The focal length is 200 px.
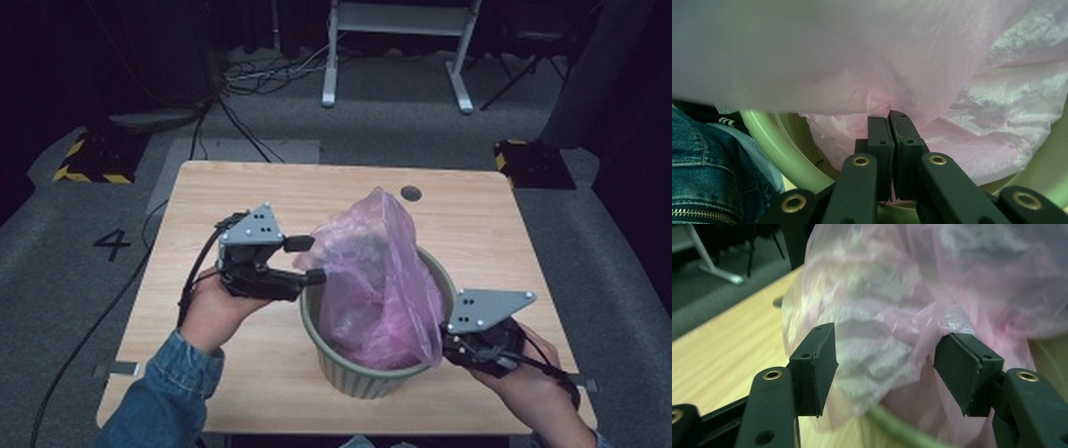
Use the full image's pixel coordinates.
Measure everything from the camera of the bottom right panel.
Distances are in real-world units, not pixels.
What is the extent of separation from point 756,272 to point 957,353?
2156 millimetres

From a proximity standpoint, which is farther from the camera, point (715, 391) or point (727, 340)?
point (727, 340)

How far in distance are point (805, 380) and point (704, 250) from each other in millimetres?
2248

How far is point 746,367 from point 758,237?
8.239 feet

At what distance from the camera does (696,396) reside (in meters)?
0.321

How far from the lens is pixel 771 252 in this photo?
6.994ft

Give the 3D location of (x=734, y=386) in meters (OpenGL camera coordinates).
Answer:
(-0.227, -0.085, -0.336)

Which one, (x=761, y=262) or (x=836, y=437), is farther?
(x=761, y=262)

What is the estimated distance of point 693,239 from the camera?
1.603 m

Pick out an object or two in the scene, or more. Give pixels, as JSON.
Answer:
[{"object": "bag", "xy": [896, 294]}]

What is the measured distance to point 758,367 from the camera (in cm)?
36.6

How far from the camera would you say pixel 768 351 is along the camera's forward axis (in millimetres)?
393

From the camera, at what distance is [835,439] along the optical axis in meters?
0.285

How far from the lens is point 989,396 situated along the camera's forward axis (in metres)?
0.077

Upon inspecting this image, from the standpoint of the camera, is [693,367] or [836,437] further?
[693,367]

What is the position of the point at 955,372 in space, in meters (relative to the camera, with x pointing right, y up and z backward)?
(0.038, -0.016, -0.091)

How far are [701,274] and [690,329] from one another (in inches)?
29.58

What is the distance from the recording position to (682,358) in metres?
0.372
